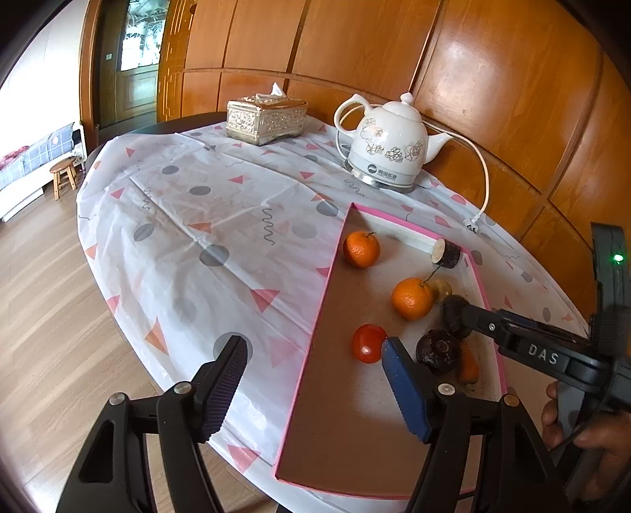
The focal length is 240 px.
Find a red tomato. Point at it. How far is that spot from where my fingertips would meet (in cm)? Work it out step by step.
Where the fingertips would meet: at (313, 338), depth ≈ 13.1 cm
Red tomato: at (369, 337), depth ≈ 17.2 cm
Ahead = object depth - fingertip depth = 17.2 - 13.1 = 4.1 cm
Right of the fingertips ≈ 4.1 cm
Down from the fingertips ≈ 1.1 cm
Straight-line distance = √(ahead² + right² + down²) = √(4.1² + 4.1² + 1.1²) = 5.9 cm
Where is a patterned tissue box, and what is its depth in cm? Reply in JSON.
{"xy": [259, 118], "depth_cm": 41.4}
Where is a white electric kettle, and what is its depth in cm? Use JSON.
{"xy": [391, 146], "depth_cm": 36.7}
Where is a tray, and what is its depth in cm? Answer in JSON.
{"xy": [349, 442], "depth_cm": 13.6}
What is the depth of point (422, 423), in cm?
6.3
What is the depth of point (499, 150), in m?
0.355
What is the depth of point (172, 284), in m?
0.192
